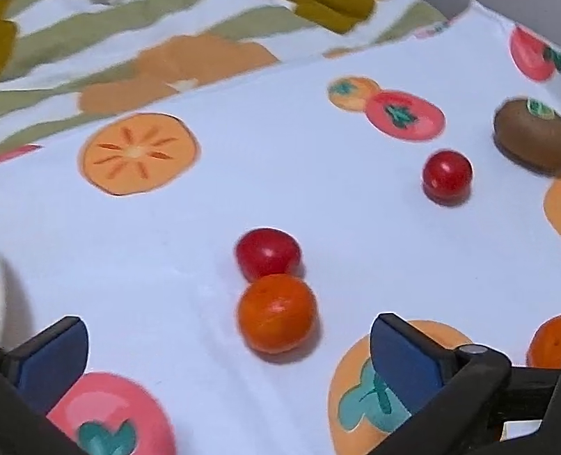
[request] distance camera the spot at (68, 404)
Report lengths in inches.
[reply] It's 9 inches away.
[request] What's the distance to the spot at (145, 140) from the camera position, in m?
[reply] Roughly 0.36 metres.
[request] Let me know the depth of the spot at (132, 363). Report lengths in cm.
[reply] 25 centimetres.
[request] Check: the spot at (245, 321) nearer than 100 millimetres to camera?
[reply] No.
